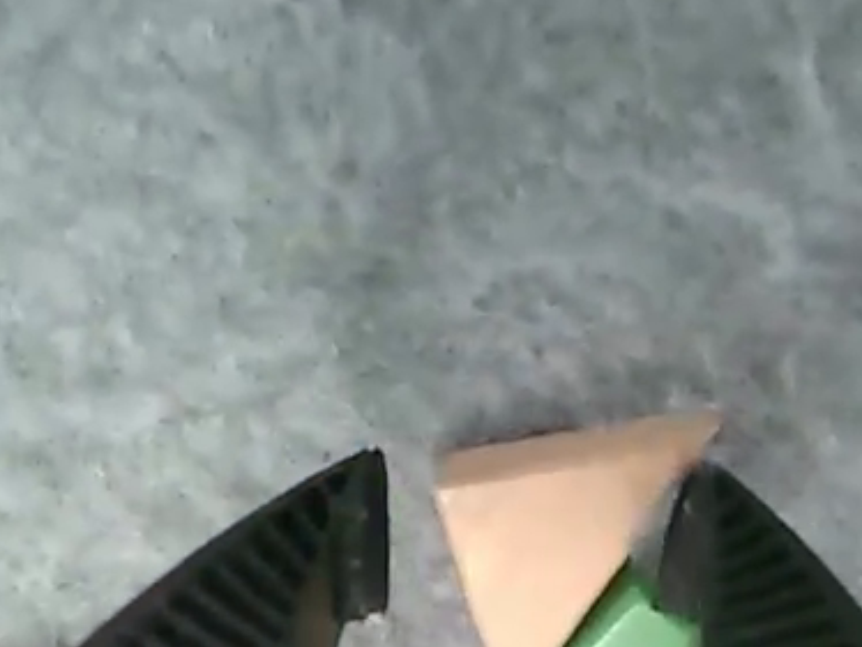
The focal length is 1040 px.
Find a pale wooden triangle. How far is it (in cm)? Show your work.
Position in the image: (563, 503)
Edge pixels: (463, 450), (618, 565)
Apparent span = √((618 − 463)² + (565 − 450)²) = 193 px
True span ≈ 2.4 cm
Distance from the camera = focal length × true span ÷ apparent span = 1040 × 2.4 ÷ 193 = 12.9 cm
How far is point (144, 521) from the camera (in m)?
0.147
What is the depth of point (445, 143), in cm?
12.7
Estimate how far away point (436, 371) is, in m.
0.134
